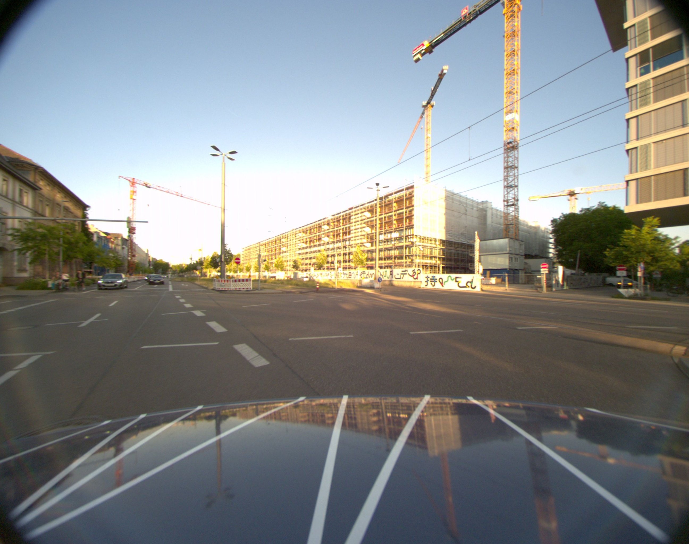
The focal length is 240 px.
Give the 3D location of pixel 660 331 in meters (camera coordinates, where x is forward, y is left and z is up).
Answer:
(7.26, -9.43, -1.70)

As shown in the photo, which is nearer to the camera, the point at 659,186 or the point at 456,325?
the point at 456,325

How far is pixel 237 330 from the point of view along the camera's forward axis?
7116mm

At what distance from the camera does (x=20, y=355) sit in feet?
16.4

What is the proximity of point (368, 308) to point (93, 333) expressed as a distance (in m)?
9.58

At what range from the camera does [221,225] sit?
21.2 m

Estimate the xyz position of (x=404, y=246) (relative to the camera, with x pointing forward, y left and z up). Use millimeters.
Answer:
(52906, -12922, 6077)

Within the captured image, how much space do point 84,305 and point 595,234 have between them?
94.4 m

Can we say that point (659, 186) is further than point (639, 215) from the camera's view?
No

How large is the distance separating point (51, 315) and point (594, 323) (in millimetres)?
20629

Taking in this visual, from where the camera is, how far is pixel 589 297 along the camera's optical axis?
22.5 metres

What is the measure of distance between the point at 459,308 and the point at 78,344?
1357 centimetres

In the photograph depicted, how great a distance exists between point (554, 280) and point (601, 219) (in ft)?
188

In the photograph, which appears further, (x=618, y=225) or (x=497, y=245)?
(x=618, y=225)

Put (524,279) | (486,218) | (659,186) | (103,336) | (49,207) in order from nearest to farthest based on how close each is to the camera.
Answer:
1. (103,336)
2. (659,186)
3. (49,207)
4. (524,279)
5. (486,218)

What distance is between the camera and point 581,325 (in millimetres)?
7970

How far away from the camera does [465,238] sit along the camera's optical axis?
197 ft

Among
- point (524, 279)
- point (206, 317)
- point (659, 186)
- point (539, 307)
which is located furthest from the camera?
point (524, 279)

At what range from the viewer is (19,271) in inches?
1067

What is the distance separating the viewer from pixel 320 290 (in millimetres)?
23913

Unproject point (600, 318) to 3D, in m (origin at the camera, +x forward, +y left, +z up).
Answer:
(9.46, -9.97, -1.72)

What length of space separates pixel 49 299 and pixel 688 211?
53.7 m

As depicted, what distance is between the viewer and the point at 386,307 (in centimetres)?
1205
